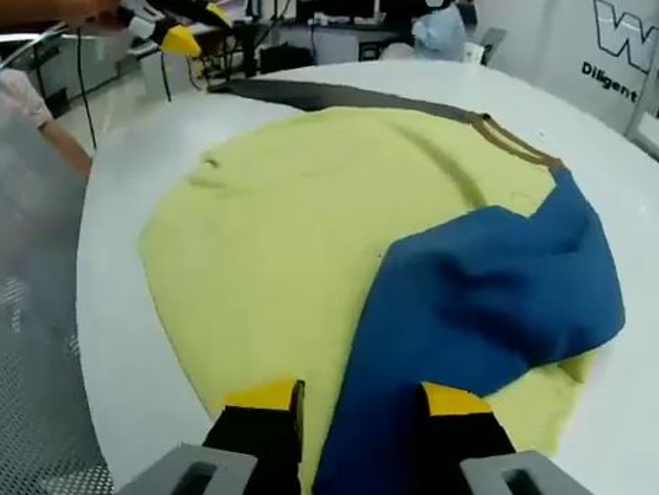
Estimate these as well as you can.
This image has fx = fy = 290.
- farther item, the blue sleeve at (490, 305) vs the point at (540, 199): The point at (540, 199)
- the point at (113, 294) depth (from camera): 15.6 cm
- depth to the point at (305, 41): 211.8 cm
- direct distance the point at (540, 199)–the blue sleeve at (490, 305): 16.4 cm
- the point at (376, 385) z distance from camera: 11.7 cm
